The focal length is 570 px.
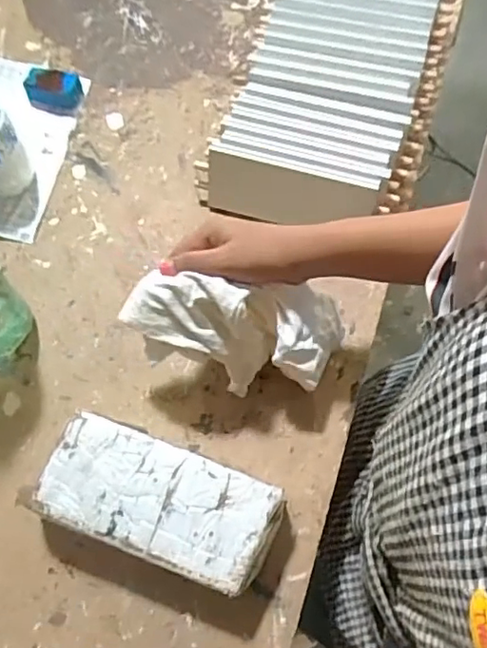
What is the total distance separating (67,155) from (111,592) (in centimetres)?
50.2

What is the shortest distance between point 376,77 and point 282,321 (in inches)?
13.16

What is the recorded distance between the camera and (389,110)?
65.9cm

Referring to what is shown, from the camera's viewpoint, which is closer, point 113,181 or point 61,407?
point 61,407

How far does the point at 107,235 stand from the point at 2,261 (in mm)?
118

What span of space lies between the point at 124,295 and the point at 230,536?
0.973 ft

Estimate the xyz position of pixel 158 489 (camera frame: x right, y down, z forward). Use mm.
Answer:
(-74, 145, 484)

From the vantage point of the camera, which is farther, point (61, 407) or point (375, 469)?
point (61, 407)

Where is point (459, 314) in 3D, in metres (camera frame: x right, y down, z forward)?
(0.121, -0.003, 0.319)

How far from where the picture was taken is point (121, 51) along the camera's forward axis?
81.5cm

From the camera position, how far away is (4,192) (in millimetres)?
705

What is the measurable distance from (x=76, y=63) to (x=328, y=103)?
34.0cm

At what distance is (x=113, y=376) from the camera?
1.982 ft

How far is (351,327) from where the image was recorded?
0.608m

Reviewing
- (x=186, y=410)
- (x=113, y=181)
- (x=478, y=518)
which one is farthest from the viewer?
(x=113, y=181)

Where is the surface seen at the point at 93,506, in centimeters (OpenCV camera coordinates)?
(-12.9, 15.9, 48.0)

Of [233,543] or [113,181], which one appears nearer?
[233,543]

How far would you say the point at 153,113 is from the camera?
0.765m

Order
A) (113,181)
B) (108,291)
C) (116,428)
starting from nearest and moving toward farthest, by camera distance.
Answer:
(116,428), (108,291), (113,181)

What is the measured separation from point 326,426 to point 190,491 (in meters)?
0.159

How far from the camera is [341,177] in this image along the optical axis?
0.614 m

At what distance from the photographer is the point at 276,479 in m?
0.543

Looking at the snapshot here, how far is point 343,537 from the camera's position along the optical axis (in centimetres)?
58.8
